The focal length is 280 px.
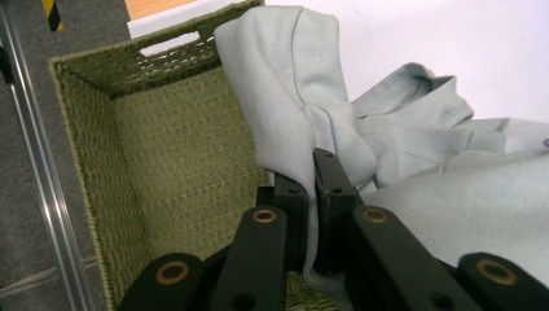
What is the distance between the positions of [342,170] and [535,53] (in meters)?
0.541

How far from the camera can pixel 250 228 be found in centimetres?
6.9

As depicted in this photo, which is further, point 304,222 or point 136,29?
point 136,29

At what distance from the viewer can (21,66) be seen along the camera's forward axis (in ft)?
3.631

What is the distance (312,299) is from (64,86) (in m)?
0.397

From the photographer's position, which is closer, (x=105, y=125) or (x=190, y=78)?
(x=105, y=125)

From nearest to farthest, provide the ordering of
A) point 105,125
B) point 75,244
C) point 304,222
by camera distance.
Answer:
point 304,222 < point 105,125 < point 75,244

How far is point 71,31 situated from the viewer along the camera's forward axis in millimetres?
1112

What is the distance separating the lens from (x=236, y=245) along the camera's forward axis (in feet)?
0.203

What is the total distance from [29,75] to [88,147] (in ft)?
3.674

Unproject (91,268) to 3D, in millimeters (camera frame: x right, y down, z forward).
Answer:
(-714, 440, 1085)

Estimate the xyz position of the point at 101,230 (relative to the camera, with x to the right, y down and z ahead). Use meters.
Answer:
(-0.196, 0.084, 0.316)

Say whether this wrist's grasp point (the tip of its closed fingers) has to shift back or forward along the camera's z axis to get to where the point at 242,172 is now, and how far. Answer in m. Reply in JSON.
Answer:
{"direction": "forward", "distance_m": 0.305}

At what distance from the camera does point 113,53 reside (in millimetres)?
339

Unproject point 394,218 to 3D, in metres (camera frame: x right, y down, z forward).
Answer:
(0.031, 0.016, 0.073)

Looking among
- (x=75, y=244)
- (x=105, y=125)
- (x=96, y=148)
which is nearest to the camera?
(x=96, y=148)

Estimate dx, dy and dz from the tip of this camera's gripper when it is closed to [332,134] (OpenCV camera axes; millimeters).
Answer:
(21, -19, 37)

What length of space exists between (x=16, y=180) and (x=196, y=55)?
1191 millimetres

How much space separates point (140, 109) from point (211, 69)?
0.408 feet

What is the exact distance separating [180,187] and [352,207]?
1.232ft

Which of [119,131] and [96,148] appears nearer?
[96,148]

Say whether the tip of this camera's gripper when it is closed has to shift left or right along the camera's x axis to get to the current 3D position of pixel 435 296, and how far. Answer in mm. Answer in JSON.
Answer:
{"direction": "right", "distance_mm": 18}

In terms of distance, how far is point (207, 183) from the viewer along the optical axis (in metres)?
0.418

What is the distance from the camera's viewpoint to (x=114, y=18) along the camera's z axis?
1115 millimetres

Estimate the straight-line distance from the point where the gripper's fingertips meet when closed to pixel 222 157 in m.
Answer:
0.320

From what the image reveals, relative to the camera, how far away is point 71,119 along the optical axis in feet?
1.050

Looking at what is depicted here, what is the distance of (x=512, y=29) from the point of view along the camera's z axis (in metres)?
0.440
